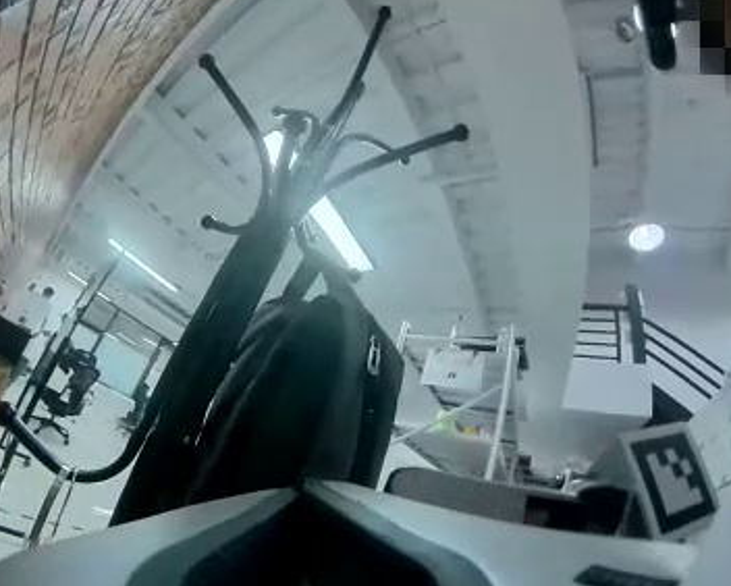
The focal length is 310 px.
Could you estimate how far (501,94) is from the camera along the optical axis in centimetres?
122.3

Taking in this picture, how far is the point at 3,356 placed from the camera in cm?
121.0

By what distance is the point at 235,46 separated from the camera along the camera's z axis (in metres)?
1.56

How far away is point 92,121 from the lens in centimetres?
98.7

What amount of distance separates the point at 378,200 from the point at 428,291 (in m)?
1.13

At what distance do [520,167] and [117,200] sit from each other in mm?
4082

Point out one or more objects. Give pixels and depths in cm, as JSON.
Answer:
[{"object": "bag", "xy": [291, 410], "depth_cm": 22.6}]

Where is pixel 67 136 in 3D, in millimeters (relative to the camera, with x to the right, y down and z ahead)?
(-1080, -658, 815)

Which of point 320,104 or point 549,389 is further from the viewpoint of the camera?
point 549,389

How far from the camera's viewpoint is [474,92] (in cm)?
158.4

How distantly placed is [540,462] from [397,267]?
3.30 meters

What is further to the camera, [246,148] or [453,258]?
[453,258]

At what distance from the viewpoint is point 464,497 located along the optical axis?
147 mm

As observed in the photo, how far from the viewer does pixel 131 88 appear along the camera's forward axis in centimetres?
112.7

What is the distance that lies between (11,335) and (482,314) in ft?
13.21

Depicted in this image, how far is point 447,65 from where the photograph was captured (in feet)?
4.93

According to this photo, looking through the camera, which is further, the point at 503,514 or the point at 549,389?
the point at 549,389

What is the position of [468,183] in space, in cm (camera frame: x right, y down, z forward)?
(69.4, -72.8, 209.9)
